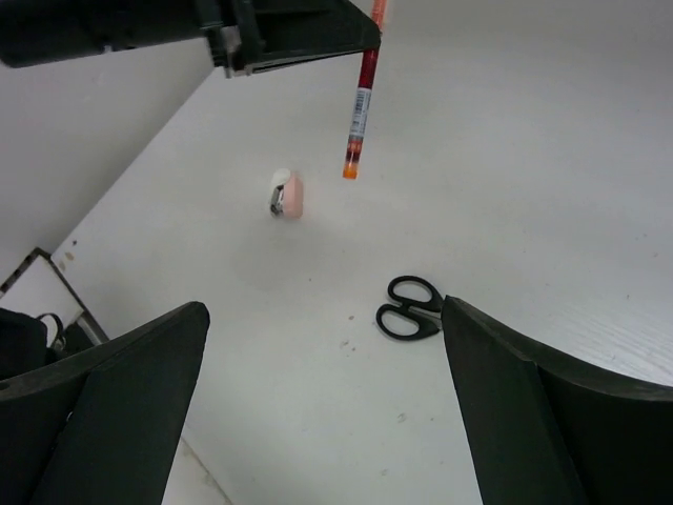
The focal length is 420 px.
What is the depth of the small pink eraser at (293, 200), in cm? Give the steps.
Physical size ≈ 5.8 cm
Opposite edges: (293, 173), (293, 218)
Size in the image = 218 - 173 = 45 px
Depth = focal length × physical size / size in the image = 420 × 5.8 / 45 = 54.1 cm
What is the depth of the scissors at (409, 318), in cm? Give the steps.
Physical size ≈ 6.5 cm
Opposite edges: (408, 341), (411, 276)
Size in the image = √((411 - 408)² + (341 - 276)²) = 65 px
Depth = focal length × physical size / size in the image = 420 × 6.5 / 65 = 42.0 cm
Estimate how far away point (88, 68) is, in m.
0.653
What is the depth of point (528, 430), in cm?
8.2
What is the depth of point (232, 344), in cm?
46.5
